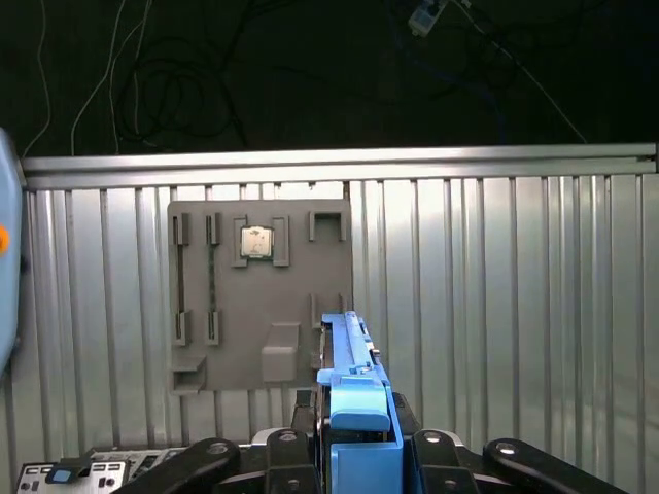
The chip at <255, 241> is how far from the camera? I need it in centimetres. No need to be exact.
Roughly 45 centimetres from the viewpoint.
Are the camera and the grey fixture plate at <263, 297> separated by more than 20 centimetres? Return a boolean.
true
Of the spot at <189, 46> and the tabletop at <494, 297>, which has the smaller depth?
It's the tabletop at <494, 297>.
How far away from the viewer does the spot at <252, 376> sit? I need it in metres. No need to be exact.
Close to 0.47 metres.
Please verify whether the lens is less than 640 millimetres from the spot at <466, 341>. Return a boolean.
true
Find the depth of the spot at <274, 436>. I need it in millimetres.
110 millimetres or so.
